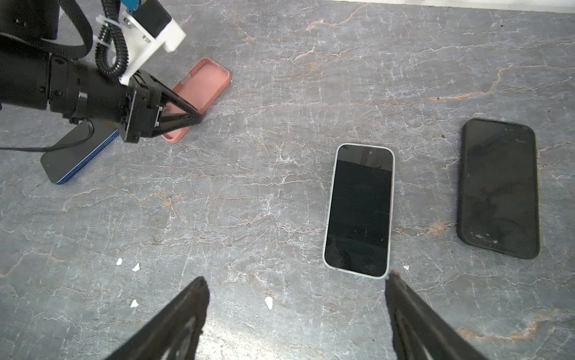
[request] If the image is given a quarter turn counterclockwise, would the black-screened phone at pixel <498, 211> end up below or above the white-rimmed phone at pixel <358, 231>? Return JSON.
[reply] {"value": "above"}
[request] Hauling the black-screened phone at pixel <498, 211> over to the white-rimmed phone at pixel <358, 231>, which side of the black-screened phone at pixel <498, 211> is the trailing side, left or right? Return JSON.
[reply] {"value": "right"}
